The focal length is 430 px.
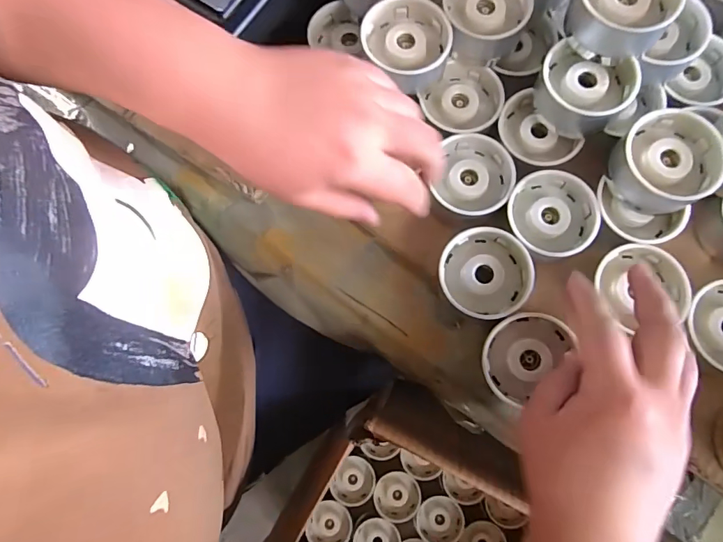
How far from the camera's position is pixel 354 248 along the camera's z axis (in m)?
0.357

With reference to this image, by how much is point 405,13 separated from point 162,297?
27.1cm

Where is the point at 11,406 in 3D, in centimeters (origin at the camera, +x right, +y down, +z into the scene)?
(-13.0, 5.0, 16.9)

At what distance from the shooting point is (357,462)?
64.6cm

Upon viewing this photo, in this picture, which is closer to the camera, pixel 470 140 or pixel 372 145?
pixel 372 145

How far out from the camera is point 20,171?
0.192 metres

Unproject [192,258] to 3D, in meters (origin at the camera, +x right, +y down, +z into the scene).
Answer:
(-0.110, -0.008, 0.291)

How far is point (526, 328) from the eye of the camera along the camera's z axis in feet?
1.032

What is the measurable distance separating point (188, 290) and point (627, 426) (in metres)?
0.261

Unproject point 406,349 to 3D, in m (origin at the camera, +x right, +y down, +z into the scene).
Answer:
(0.037, 0.063, 0.344)

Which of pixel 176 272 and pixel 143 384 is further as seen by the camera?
pixel 176 272

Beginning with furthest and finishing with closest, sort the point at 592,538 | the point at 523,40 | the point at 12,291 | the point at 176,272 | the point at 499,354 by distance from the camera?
the point at 523,40 > the point at 499,354 > the point at 176,272 > the point at 592,538 > the point at 12,291

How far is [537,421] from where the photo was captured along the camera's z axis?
0.236 m

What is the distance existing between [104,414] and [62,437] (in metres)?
0.017

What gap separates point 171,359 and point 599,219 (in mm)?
297

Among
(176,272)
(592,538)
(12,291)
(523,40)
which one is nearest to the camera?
(12,291)

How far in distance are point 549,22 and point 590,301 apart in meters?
0.249

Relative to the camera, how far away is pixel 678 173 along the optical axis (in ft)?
0.941

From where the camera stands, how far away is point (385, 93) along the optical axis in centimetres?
24.3

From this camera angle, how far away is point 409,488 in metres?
0.631

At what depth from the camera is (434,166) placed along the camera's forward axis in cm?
25.9

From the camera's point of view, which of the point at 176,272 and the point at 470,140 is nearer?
the point at 176,272

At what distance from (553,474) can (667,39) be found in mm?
318
